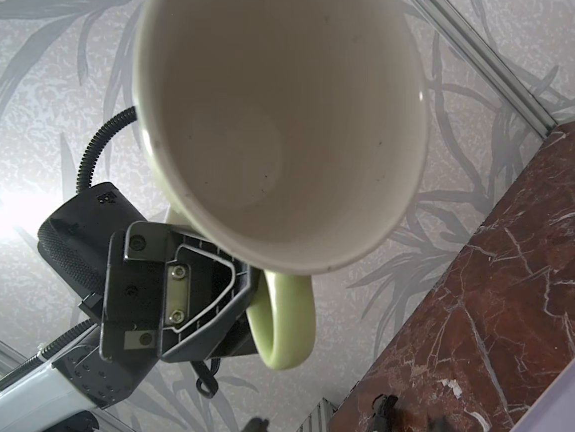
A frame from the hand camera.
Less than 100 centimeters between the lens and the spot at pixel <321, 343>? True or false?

True

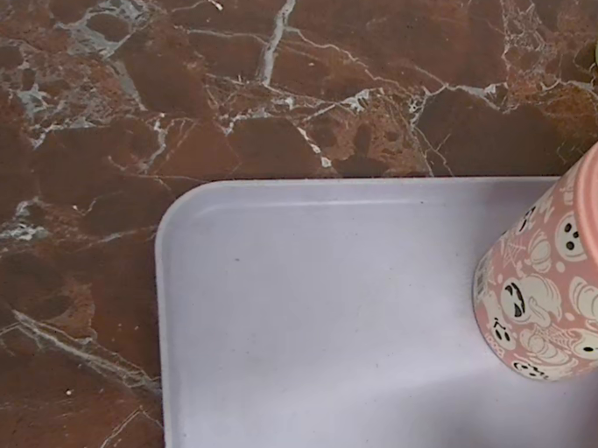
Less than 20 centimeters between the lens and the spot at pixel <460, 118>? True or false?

False

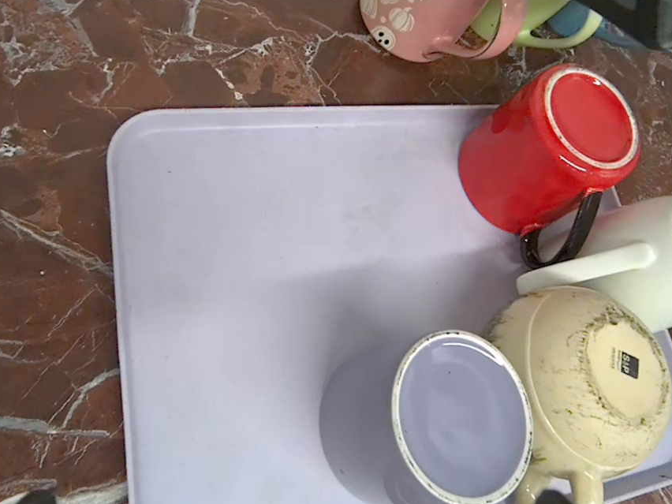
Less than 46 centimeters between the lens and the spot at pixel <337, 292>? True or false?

True

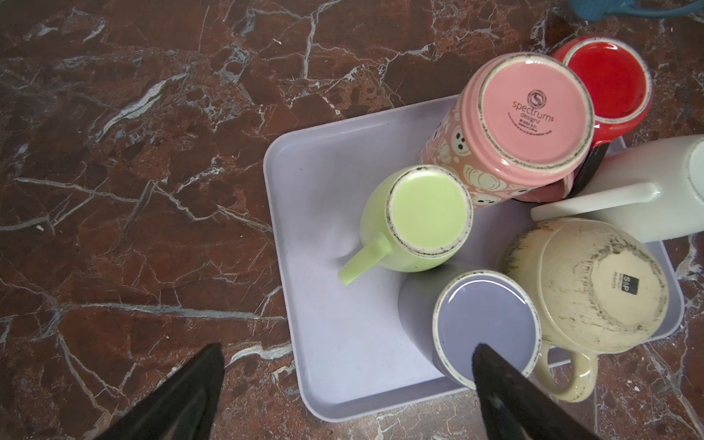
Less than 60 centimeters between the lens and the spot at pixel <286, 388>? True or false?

True

